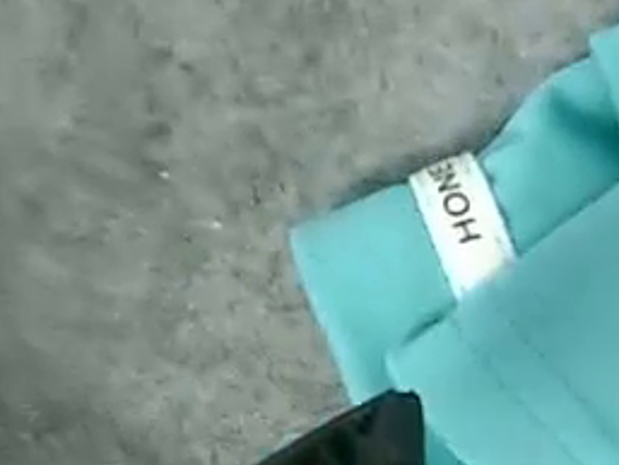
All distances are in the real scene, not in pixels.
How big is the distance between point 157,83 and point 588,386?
79mm

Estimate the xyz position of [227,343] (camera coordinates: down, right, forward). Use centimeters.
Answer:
(1.8, -1.3, 18.1)

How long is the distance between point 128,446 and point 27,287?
31 millimetres

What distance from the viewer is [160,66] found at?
17.0 centimetres

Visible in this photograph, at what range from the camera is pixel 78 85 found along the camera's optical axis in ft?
0.570

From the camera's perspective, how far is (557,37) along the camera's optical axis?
15.8cm

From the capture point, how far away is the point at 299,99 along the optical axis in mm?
168

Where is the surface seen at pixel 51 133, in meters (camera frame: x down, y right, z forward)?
(-0.015, -0.039, 0.177)

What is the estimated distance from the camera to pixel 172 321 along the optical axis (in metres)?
0.181

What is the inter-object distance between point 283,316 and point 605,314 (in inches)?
2.08

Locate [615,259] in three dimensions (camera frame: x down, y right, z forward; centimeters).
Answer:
(0.4, 4.4, 15.3)

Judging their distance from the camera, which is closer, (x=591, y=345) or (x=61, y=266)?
(x=591, y=345)

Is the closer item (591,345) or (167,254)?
(591,345)

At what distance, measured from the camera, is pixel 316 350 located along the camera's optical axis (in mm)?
178

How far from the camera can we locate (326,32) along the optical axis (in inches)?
6.48

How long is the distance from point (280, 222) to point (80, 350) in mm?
40

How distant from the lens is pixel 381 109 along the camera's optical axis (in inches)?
6.53

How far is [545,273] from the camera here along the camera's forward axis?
15.5cm

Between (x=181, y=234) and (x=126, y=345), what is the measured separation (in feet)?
0.071
